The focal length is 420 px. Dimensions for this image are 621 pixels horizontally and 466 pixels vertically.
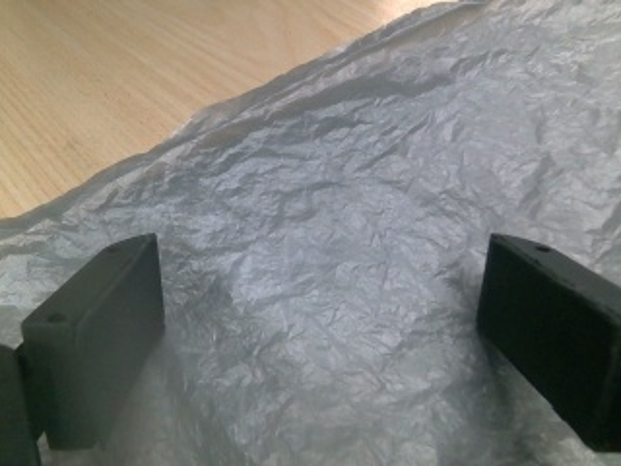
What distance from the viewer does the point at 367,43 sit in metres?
0.163

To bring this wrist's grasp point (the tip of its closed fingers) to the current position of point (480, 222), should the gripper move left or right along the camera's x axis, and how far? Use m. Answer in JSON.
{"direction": "right", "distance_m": 0.048}

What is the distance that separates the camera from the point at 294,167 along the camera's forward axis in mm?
135

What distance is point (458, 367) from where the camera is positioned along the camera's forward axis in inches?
3.62

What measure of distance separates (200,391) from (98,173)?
0.247 feet

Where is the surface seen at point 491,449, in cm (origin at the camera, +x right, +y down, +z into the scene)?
(3.6, 4.3, 8.5)

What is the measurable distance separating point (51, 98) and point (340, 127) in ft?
0.339

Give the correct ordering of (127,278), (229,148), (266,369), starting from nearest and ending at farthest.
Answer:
(127,278), (266,369), (229,148)

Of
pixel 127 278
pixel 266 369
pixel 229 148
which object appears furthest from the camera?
pixel 229 148

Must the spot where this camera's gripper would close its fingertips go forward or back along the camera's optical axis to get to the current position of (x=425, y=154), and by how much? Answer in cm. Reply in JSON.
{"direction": "forward", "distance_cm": 2.9}

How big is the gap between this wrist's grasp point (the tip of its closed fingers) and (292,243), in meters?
0.014

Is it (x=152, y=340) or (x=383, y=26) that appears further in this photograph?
(x=383, y=26)

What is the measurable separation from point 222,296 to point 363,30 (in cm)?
12.1

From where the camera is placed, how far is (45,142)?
0.134 m

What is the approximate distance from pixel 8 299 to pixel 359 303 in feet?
0.294

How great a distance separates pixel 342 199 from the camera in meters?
0.133

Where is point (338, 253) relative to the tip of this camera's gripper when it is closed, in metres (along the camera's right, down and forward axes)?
(0.007, -0.002, 0.011)

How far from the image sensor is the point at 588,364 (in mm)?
70

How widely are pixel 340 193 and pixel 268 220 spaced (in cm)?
2.5

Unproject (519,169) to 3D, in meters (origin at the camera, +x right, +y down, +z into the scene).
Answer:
(0.067, -0.021, 0.141)

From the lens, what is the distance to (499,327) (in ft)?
0.293

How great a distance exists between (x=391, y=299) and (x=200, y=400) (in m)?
0.056

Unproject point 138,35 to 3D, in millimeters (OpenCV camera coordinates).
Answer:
(-68, -78, 161)

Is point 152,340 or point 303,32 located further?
point 303,32

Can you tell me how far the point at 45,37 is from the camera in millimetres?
159

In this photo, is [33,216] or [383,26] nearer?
[33,216]

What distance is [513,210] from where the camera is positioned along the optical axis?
0.128m
